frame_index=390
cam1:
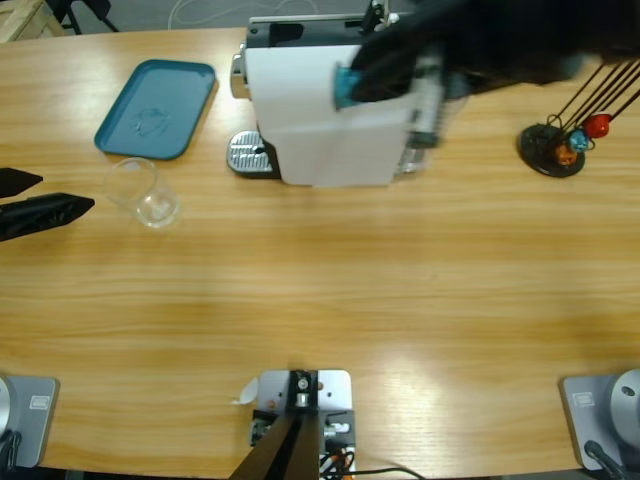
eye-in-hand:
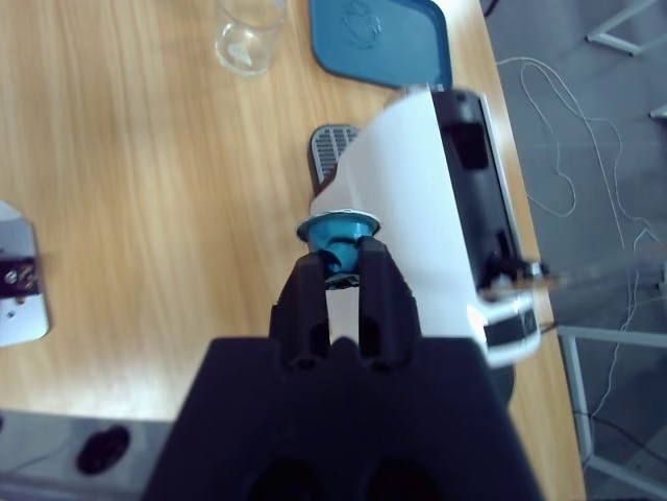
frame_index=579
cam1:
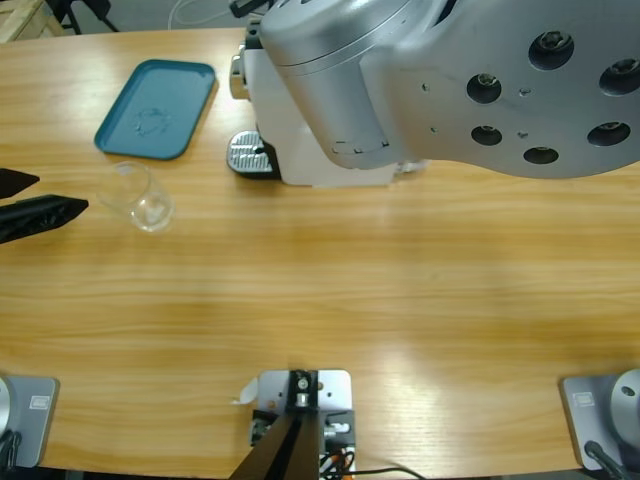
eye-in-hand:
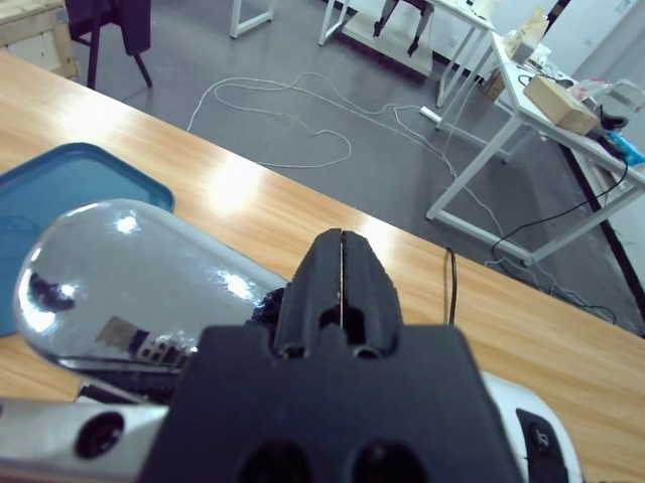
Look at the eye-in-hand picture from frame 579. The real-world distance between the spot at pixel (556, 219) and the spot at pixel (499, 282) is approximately 93.4 inches.
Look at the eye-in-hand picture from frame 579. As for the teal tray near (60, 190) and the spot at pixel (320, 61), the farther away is the spot at pixel (320, 61).
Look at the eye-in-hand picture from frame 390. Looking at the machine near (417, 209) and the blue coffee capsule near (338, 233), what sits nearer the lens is the blue coffee capsule.
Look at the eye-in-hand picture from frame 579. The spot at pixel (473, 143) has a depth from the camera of 103.4 inches.
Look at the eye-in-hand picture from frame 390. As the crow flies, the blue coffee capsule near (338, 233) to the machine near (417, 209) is 4.9 inches.
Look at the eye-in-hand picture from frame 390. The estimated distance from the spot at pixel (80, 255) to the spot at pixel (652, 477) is 124.5 inches.
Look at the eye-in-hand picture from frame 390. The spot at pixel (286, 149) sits 15.4 inches from the camera.
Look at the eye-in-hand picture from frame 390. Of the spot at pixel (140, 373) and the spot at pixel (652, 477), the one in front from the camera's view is the spot at pixel (140, 373).
